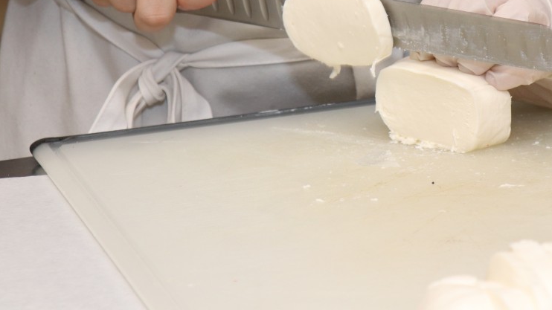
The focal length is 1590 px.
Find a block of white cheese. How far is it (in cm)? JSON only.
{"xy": [441, 107], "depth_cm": 101.5}
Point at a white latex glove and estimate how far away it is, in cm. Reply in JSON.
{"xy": [533, 10], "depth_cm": 101.4}
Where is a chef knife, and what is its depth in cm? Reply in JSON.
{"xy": [402, 16], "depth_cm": 102.9}
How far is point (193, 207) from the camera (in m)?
0.95
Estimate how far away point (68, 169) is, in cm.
100.1
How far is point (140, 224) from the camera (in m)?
0.94
